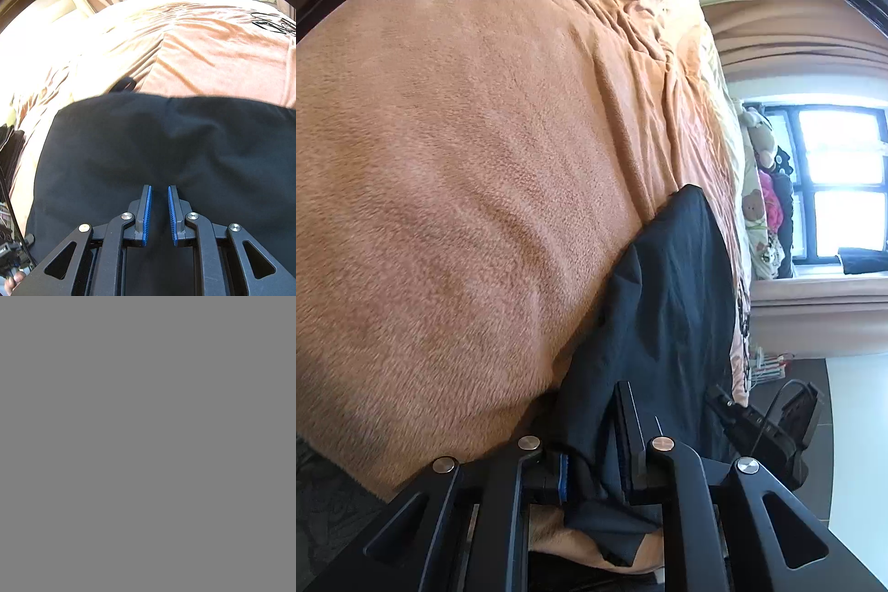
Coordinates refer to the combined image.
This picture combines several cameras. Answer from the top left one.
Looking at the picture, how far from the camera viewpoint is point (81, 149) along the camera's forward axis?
0.497 feet

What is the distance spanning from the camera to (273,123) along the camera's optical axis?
0.331 ft

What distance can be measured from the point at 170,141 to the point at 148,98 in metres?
0.05

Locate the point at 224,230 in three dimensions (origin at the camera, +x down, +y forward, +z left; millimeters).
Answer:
(44, 62, -41)

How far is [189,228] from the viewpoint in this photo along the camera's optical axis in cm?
6.8

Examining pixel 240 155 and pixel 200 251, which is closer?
pixel 200 251

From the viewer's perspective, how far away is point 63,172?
0.15m

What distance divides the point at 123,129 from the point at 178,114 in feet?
0.17

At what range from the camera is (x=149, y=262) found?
96 millimetres

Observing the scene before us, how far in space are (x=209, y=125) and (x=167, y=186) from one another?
6.4 cm

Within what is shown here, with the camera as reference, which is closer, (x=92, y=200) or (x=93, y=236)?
(x=93, y=236)

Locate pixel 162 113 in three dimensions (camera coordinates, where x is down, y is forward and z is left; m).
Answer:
(-0.032, 0.133, -0.013)

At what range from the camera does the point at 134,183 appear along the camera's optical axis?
0.13 m

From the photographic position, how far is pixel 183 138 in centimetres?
12.1

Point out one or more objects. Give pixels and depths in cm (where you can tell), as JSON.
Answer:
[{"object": "black pants", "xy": [183, 148], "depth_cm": 12.0}, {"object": "orange bed blanket", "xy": [218, 57]}]

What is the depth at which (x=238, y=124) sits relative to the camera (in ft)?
0.37

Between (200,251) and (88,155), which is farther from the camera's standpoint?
(88,155)

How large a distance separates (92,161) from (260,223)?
166mm
